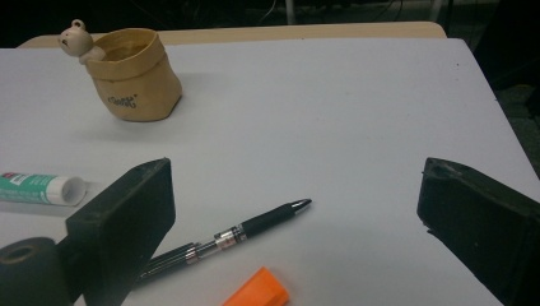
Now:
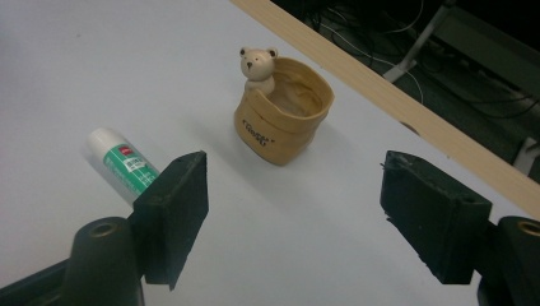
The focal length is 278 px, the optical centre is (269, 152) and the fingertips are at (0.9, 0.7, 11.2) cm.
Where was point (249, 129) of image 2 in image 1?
[116, 102]
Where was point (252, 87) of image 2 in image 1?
[85, 61]
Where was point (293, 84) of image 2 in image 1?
[131, 50]
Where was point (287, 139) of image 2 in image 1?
[143, 85]
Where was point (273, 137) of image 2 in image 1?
[132, 91]
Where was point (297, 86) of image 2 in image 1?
[134, 49]
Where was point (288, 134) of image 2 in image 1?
[139, 79]
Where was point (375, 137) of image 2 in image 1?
[238, 60]
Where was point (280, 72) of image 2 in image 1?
[116, 47]
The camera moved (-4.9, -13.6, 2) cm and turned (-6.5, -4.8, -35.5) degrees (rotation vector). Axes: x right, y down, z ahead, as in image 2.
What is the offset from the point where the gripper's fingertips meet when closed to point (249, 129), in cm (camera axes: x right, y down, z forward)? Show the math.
Same point in image 1: (116, 102)
Lens distortion: small
Corrected for the turn = (116, 102) rotated by (6.5, 4.8, 35.5) degrees = (204, -1)
Shift in y = -1 - 129 = -130 px
Pixels from centre = -1 - 152 = -153 px
Depth = (focal length * move down - pixels from centre * move ahead) / shift = (278 * (-13.6) - (-153) * 2) / (-130) = (-3780.8 - (-306)) / (-130) = -3474.8 / (-130) = 26.7 cm
Right of the camera = (x - centre x) * depth / focal length = (249 - 269) * 26.7 / 278 = -1.9 cm
Down from the camera = (y - centre y) * depth / focal length = (129 - 152) * 26.7 / 278 = -2.2 cm
From the fingertips = (right, down, depth) - fingertips = (-1.9, -2.2, 26.7) - (0.9, 0.7, 11.2) = (-2.8, -2.9, 15.5) cm
Between the fingers? no
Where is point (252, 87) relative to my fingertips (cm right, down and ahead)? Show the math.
Same point in image 1: (85, 61)
Lens distortion: small
Corrected for the turn = (85, 61) rotated by (6.5, 4.8, 35.5) degrees = (202, -56)
Shift in y = -56 - 87 = -143 px
Pixels from centre = -56 - 152 = -208 px
Depth = (focal length * move down - pixels from centre * move ahead) / shift = (278 * (-13.6) - (-208) * 2) / (-143) = (-3780.8 - (-416)) / (-143) = -3364.8 / (-143) = 23.5 cm
Right of the camera = (x - centre x) * depth / focal length = (252 - 269) * 23.5 / 278 = -1.4 cm
Down from the camera = (y - centre y) * depth / focal length = (87 - 152) * 23.5 / 278 = -5.5 cm
From the fingertips = (right, down, depth) - fingertips = (-1.4, -5.5, 23.5) - (0.9, 0.7, 11.2) = (-2.3, -6.2, 12.3) cm
Between the fingers? no
